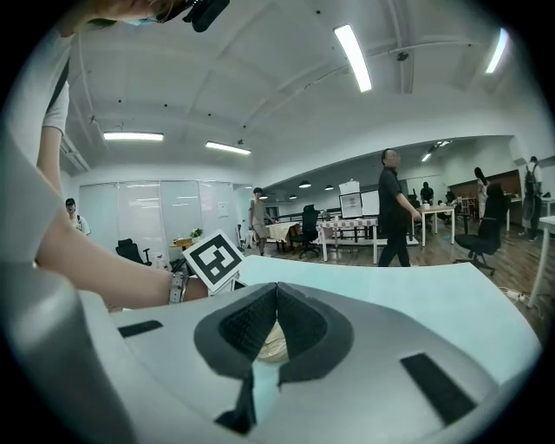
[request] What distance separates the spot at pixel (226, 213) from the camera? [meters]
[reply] The depth is 4.211 meters.
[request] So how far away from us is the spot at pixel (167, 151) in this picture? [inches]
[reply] That's 110.2 inches.
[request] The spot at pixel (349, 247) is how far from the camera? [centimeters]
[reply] It's 281.3 centimeters away.
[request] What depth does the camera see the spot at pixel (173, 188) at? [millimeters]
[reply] Roughly 2974 millimeters from the viewpoint.
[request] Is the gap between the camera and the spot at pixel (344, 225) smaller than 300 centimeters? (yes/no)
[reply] yes
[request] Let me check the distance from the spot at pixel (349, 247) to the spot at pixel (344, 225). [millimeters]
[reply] My estimate is 1115 millimeters.
